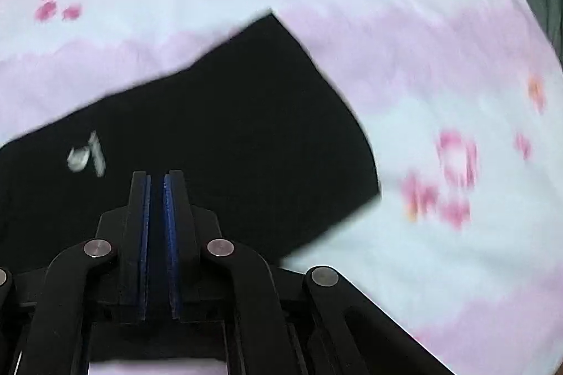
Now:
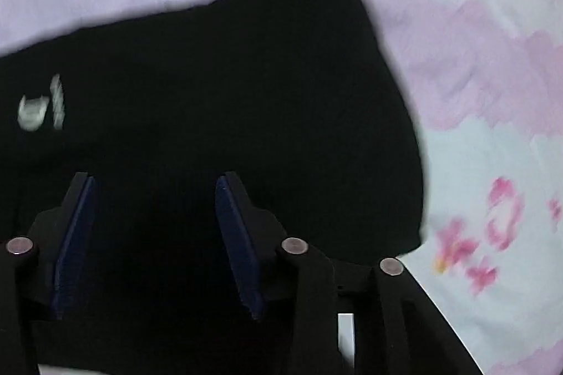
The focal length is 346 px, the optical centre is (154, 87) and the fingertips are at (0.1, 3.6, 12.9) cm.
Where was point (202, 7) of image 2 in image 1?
[186, 70]
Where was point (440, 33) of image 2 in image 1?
[364, 43]
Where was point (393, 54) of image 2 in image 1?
[327, 71]
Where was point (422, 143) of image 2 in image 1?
[366, 129]
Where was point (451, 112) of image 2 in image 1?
[386, 98]
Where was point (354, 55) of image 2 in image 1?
[298, 79]
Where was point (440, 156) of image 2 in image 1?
[385, 131]
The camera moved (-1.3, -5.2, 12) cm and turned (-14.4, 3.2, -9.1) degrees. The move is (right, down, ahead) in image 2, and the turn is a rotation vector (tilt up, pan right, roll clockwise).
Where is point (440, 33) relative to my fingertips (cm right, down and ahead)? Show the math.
In image 1: (364, 43)
Lens distortion: too large to triangulate
Depth ≈ 21.5 cm
Right of the camera ≈ 24.2 cm
Down from the camera ≈ -4.6 cm
From the fingertips = (right, down, depth) - fingertips = (24.2, -4.6, 21.5) - (0.1, 3.6, 12.9) = (24.1, -8.2, 8.6) cm
Would closing now pinch that exact spot? no
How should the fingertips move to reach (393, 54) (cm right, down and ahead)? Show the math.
In image 1: (327, 71)
Lens distortion: too large to triangulate
Depth ≈ 22.4 cm
Right of the camera ≈ 18.8 cm
Down from the camera ≈ -2.7 cm
From the fingertips = (right, down, depth) - fingertips = (18.8, -2.7, 22.4) - (0.1, 3.6, 12.9) = (18.7, -6.3, 9.5) cm
Would closing now pinch that exact spot? no
